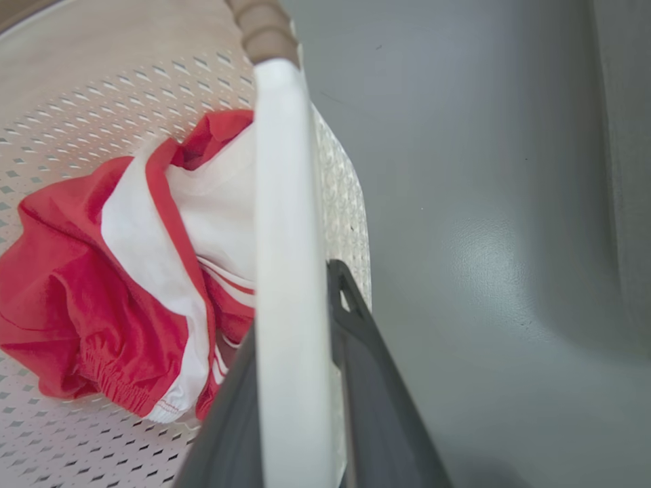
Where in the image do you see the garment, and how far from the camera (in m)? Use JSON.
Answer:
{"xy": [83, 291], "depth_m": 0.160}

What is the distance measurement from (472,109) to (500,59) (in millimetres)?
35

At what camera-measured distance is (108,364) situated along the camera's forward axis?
163 millimetres

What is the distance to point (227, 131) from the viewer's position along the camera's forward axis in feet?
0.481

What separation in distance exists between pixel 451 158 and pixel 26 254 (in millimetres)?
246

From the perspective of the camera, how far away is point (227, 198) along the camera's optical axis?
0.483 feet

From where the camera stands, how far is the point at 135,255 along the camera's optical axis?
14.6cm

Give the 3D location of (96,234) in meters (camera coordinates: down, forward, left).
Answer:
(-0.005, 0.154, 0.114)

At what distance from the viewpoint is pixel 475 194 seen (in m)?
0.192

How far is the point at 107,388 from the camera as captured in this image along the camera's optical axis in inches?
6.50

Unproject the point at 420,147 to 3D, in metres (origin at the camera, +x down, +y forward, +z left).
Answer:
(-0.057, 0.198, -0.056)

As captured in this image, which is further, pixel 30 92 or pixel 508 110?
pixel 508 110

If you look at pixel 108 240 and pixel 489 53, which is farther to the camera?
pixel 489 53

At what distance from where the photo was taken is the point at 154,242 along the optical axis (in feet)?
0.473

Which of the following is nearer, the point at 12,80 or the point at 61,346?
the point at 12,80

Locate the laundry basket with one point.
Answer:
[69, 114]

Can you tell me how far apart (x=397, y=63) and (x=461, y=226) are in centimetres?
10.8

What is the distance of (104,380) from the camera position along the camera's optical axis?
16.5cm

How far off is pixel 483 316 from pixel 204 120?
0.183m
